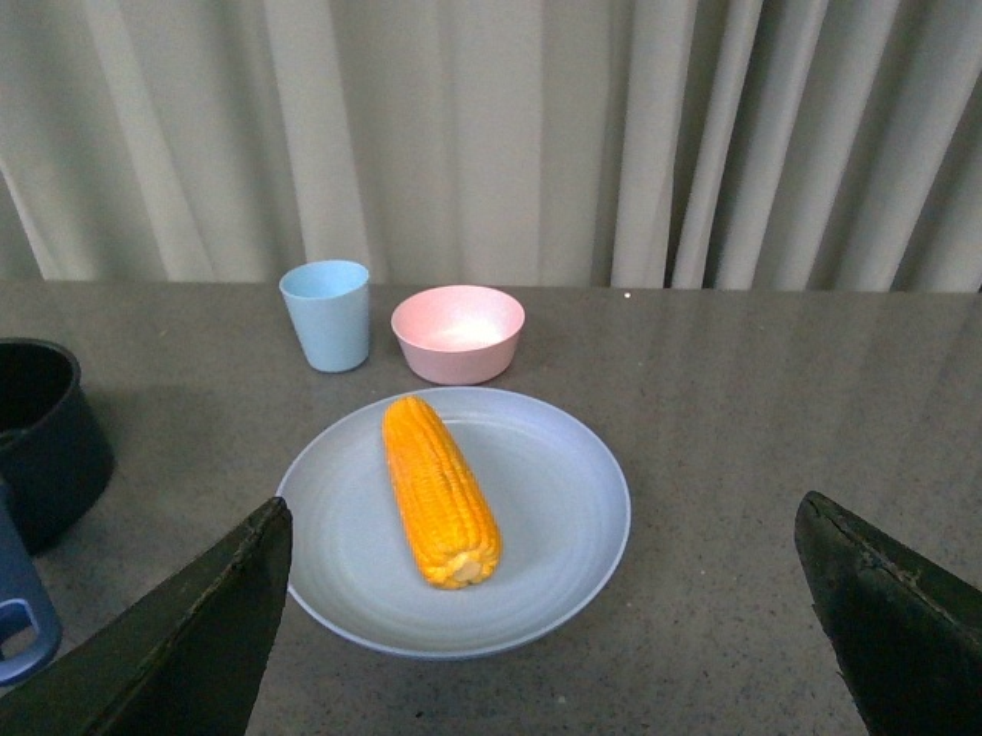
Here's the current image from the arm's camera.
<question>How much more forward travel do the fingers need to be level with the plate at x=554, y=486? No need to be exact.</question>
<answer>0.25 meters</answer>
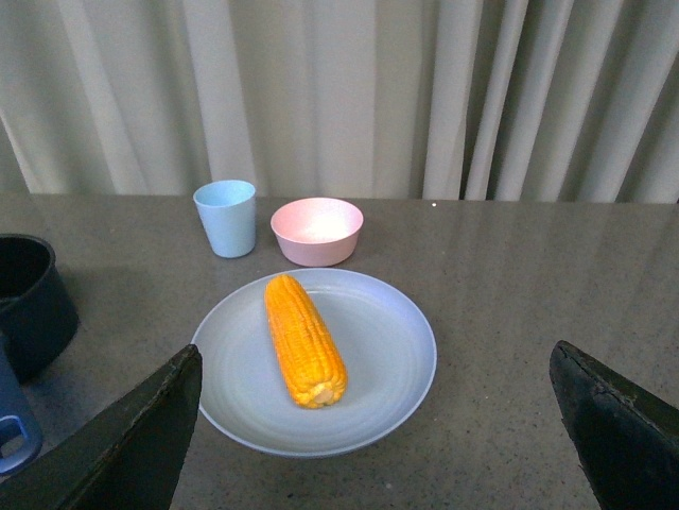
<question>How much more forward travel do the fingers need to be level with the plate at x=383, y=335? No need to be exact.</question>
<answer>0.26 meters</answer>
